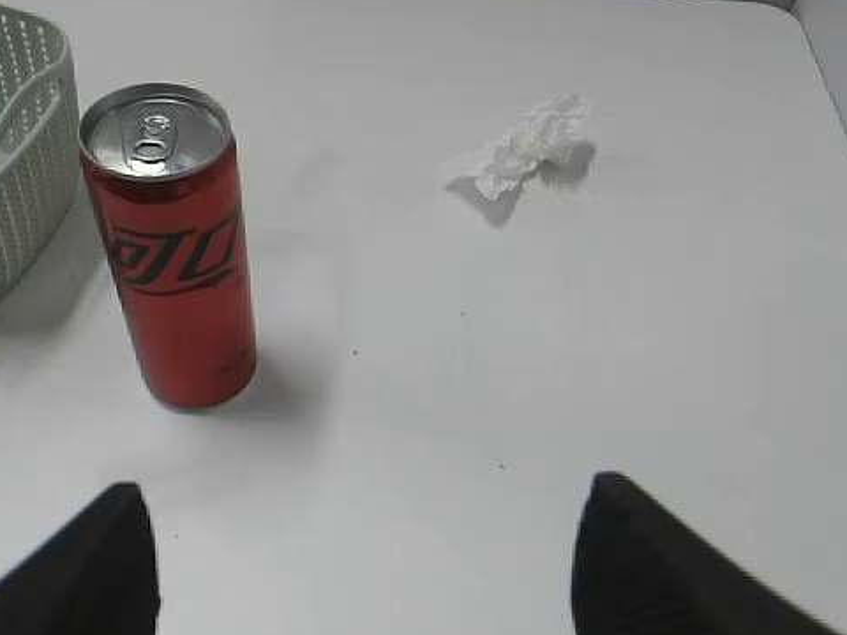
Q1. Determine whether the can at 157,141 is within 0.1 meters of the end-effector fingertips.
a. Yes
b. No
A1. b.

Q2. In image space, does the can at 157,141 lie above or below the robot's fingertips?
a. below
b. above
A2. b.

